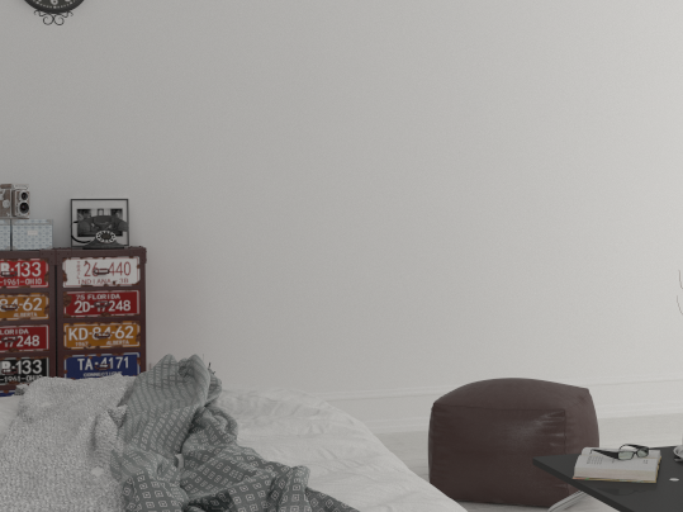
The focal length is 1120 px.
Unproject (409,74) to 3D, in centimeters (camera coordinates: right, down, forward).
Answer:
(34, -90, 552)

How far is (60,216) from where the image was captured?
5.17 meters

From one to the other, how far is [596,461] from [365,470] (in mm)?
1026

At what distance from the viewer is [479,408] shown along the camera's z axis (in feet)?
13.5

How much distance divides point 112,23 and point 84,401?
2615 millimetres

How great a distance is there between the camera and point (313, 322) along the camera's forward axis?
545 cm

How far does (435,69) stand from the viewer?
5.54 meters

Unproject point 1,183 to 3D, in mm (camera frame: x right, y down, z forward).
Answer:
(-1508, -327, 5112)

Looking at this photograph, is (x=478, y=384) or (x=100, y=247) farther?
(x=100, y=247)

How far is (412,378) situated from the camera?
557 cm

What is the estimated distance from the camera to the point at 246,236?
5364 millimetres

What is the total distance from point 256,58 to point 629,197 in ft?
6.77

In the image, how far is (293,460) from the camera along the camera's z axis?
2.56 metres

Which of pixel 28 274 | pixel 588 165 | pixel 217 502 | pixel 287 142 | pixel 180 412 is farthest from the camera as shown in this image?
pixel 588 165

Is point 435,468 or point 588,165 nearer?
point 435,468

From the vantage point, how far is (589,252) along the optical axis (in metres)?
5.76

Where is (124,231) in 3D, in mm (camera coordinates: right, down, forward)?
(-961, -112, 5081)

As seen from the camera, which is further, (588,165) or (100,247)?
(588,165)

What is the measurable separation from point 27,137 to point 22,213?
1.31 feet

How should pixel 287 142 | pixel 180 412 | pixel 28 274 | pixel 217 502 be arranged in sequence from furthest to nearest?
pixel 287 142, pixel 28 274, pixel 180 412, pixel 217 502

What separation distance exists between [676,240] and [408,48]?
176 cm

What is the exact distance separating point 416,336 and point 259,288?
0.82 meters

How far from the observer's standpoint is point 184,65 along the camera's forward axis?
5274 millimetres
